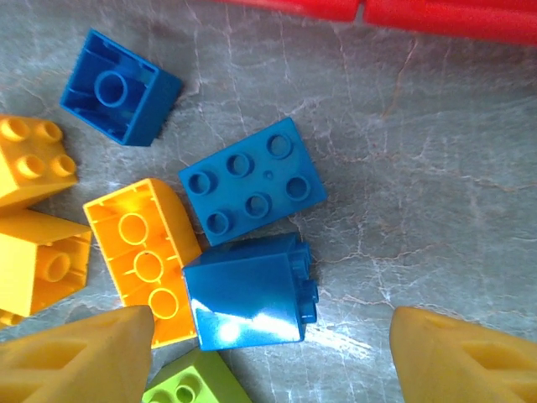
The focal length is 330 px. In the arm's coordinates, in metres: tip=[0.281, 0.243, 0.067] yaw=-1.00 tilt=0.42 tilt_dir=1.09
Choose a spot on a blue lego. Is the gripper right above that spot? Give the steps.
Blue lego: at (116, 91)
Going straight down, the gripper lands at: (284, 299)
Gap right in the picture ~ -0.069 m
Gap up in the picture ~ 0.074 m
Picture right, in the arm's axes = (cos(yaw), sin(yaw)) = (cos(-1.00), sin(-1.00)) = (0.540, -0.841)
Picture up, in the arm's axes = (-sin(yaw), cos(yaw)) = (0.841, 0.540)
Move = gap right * picture right + gap up * picture up = -0.069 * (0.540, -0.841) + 0.074 * (0.841, 0.540) = (0.025, 0.098) m
Goal = tip + move = (0.281, 0.243) + (0.025, 0.098) = (0.306, 0.341) m
Distance to move = sqrt(0.025**2 + 0.098**2) = 0.101 m
Lined up (within 0.02 m)? 0.101 >= 0.02, so no
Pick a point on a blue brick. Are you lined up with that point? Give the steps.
Blue brick: at (252, 293)
Going straight down, the gripper lands at: (284, 299)
Gap right in the picture ~ -0.010 m
Gap up in the picture ~ 0.001 m
Picture right, in the arm's axes = (cos(yaw), sin(yaw)) = (cos(-1.00), sin(-1.00)) = (0.540, -0.841)
Picture up, in the arm's axes = (-sin(yaw), cos(yaw)) = (0.841, 0.540)
Move = gap right * picture right + gap up * picture up = -0.010 * (0.540, -0.841) + 0.001 * (0.841, 0.540) = (-0.005, 0.009) m
Goal = tip + move = (0.281, 0.243) + (-0.005, 0.009) = (0.276, 0.252) m
Distance to move = sqrt((-0.005)**2 + 0.009**2) = 0.010 m
Lined up (within 0.02 m)? 0.010 < 0.02, so yes
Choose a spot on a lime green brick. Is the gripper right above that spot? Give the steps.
Lime green brick: at (196, 378)
Going straight down, the gripper lands at: (284, 299)
Gap right in the picture ~ -0.038 m
Gap up in the picture ~ -0.043 m
Picture right, in the arm's axes = (cos(yaw), sin(yaw)) = (cos(-1.00), sin(-1.00)) = (0.540, -0.841)
Picture up, in the arm's axes = (-sin(yaw), cos(yaw)) = (0.841, 0.540)
Move = gap right * picture right + gap up * picture up = -0.038 * (0.540, -0.841) + (-0.043) * (0.841, 0.540) = (-0.057, 0.009) m
Goal = tip + move = (0.281, 0.243) + (-0.057, 0.009) = (0.224, 0.252) m
Distance to move = sqrt((-0.057)**2 + 0.009**2) = 0.058 m
Lined up (within 0.02 m)? 0.058 >= 0.02, so no
